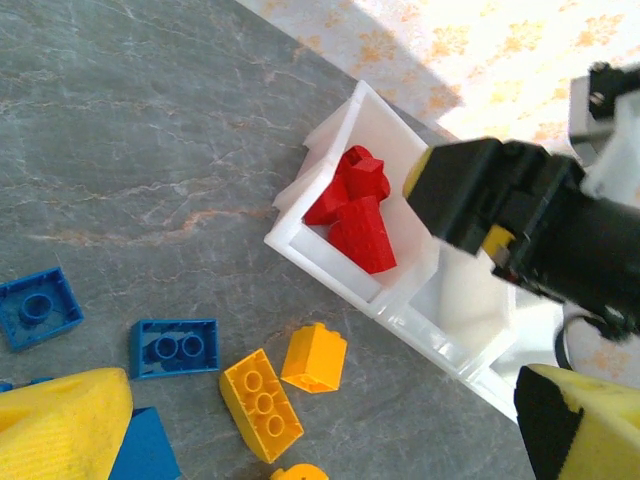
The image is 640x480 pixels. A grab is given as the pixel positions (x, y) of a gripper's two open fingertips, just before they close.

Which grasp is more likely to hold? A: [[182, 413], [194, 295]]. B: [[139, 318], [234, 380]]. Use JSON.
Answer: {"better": "A", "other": "blocked"}

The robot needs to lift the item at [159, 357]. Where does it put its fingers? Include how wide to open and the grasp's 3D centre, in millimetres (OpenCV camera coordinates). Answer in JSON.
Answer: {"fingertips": [[169, 307], [170, 396]], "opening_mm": 54, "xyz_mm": [-91, 69, 246]}

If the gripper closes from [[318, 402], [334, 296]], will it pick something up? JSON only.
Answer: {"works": false, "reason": "blocked"}

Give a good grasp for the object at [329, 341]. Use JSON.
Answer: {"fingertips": [[298, 303], [330, 417]]}

